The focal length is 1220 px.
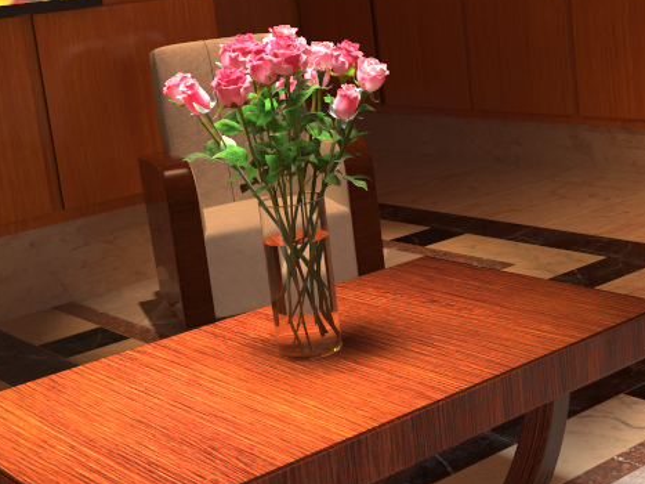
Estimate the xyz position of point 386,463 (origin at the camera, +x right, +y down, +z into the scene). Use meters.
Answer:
(0.10, 0.34, 1.90)

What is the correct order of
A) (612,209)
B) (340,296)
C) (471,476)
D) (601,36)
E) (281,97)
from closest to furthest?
1. (281,97)
2. (340,296)
3. (471,476)
4. (612,209)
5. (601,36)

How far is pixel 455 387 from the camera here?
6.55ft

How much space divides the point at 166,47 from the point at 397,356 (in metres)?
2.64

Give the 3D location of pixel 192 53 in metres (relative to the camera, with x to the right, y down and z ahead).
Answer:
(-0.48, -0.70, 4.57)

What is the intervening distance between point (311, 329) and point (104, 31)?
9.67 ft

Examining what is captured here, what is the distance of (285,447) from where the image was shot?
73.1 inches

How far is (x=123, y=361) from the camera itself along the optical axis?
2.37 meters

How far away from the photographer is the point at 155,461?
1875 millimetres

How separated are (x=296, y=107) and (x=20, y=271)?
301 cm

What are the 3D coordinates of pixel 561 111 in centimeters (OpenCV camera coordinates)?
(125, -68, 629)

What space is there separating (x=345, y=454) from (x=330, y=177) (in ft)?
1.66

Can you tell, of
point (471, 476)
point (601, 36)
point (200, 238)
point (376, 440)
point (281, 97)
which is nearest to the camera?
point (376, 440)

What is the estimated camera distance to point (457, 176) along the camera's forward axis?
257 inches

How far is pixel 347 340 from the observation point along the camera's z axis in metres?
2.31

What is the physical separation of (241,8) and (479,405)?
6.04m

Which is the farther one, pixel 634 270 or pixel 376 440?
pixel 634 270

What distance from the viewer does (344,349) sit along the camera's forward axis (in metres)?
2.26

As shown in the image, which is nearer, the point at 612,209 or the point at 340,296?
the point at 340,296

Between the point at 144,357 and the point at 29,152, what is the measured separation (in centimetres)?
256

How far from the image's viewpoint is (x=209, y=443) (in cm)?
191

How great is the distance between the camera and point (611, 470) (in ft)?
9.29
